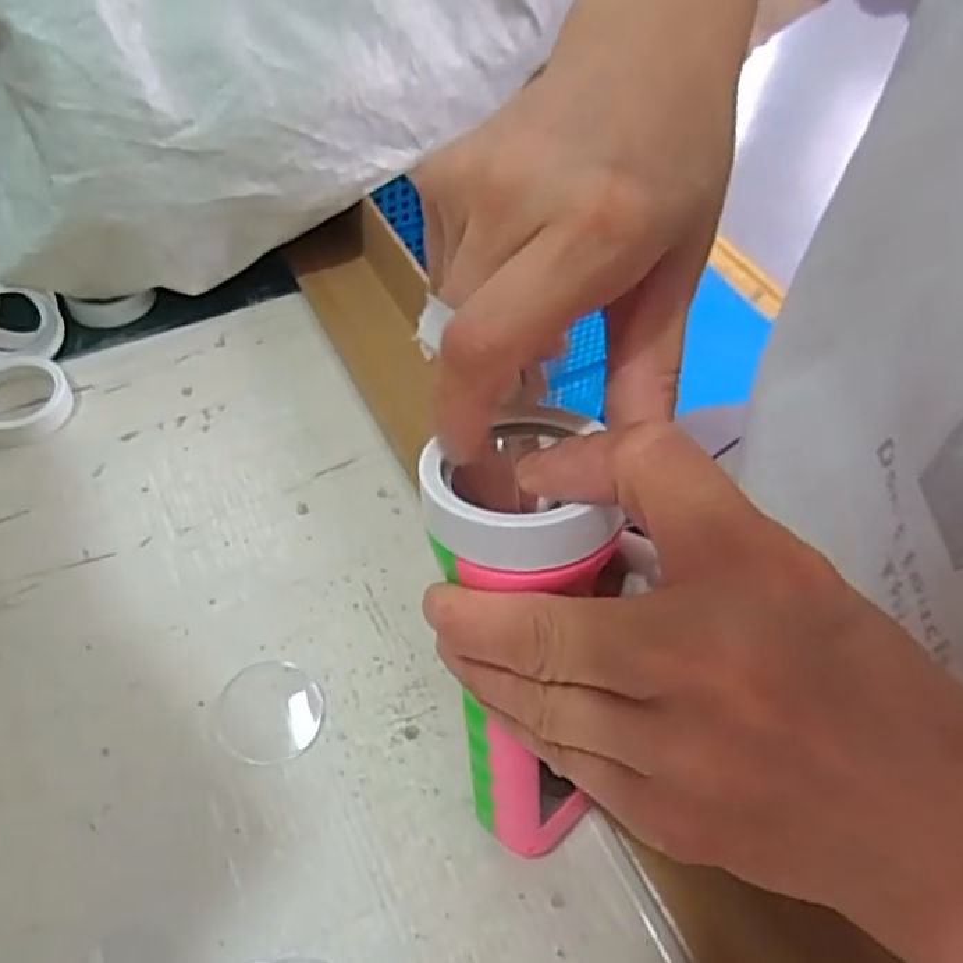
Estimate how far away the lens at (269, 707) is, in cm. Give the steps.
Endpoints: (214, 713), (325, 713)
Physical span ≈ 4.5 cm
Span in pixels = 325 - 214 = 111 px
Focal length ≈ 820 px
Depth = focal length * physical span / span in pixels = 820 * 4.5 / 111 = 33.2 cm
